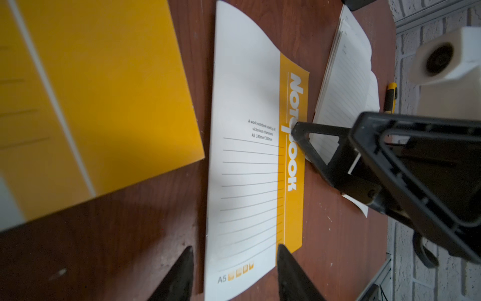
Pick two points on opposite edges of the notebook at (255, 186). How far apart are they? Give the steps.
Real size ≈ 21.8 cm
Opposite edges: (252, 284), (262, 31)
Size in pixels = √((262 - 252)² + (284 - 31)²) = 253 px
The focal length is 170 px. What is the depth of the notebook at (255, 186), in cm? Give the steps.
Distance from the camera = focal length × real size / size in pixels = 170 × 21.8 / 253 = 14.6 cm
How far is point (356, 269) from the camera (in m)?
0.345
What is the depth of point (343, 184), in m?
0.188
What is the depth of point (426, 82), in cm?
14.4
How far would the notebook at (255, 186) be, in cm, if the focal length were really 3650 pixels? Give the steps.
Distance from the camera = focal length × real size / size in pixels = 3650 × 21.8 / 253 = 314.5 cm
